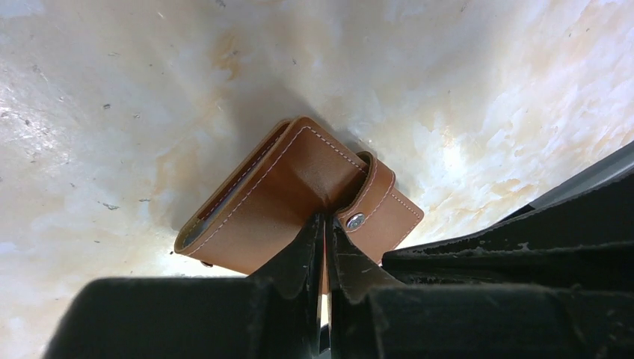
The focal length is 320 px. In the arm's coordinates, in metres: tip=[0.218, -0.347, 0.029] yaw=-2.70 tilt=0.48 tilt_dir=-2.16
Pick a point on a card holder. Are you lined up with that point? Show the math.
Card holder: pixel (302, 176)
Where the gripper would land: (309, 200)
Offset right in the picture: about -0.010 m
Offset up in the picture: about 0.027 m
Picture right, in the arm's axes = (cos(yaw), sin(yaw)) = (cos(-2.70), sin(-2.70)) = (-0.904, -0.427)
Picture up, in the arm's axes = (-sin(yaw), cos(yaw)) = (0.427, -0.904)
Move = offset right * picture right + offset up * picture up = -0.010 * (-0.904, -0.427) + 0.027 * (0.427, -0.904) = (0.021, -0.020) m
Target = tip + move = (0.218, -0.347) + (0.021, -0.020) = (0.239, -0.367) m
Length of the move = sqrt(0.021^2 + (-0.020)^2) = 0.029 m
Lined up (within 0.02 m)? 0.029 >= 0.02, so no
